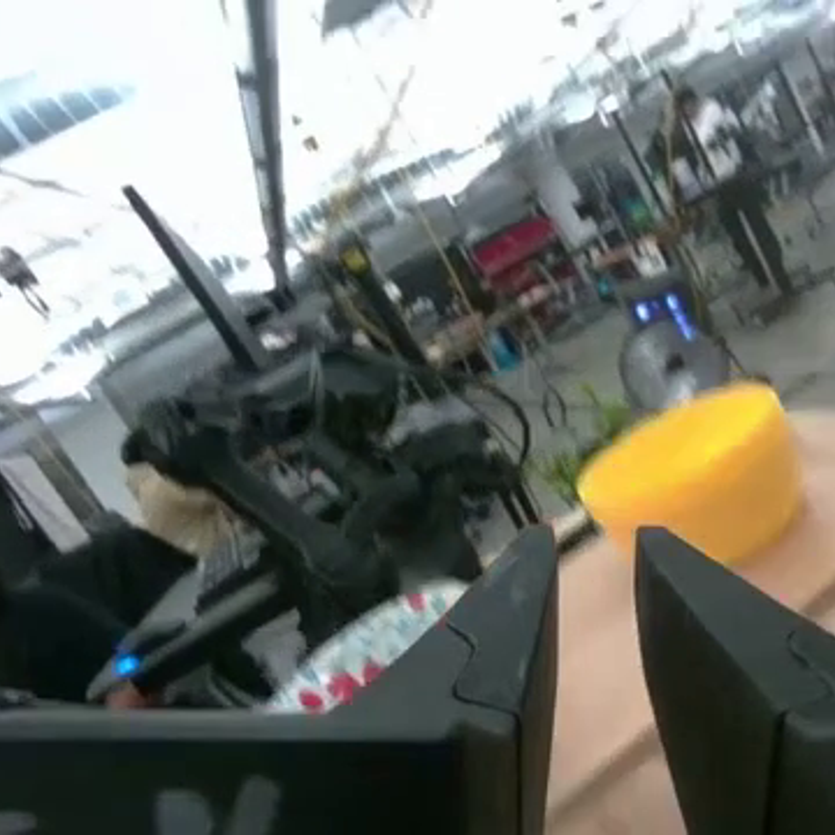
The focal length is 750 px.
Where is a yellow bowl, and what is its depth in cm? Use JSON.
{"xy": [692, 476], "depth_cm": 35.9}
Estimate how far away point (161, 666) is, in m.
1.199
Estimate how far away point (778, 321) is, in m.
4.759
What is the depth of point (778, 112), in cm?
479.5
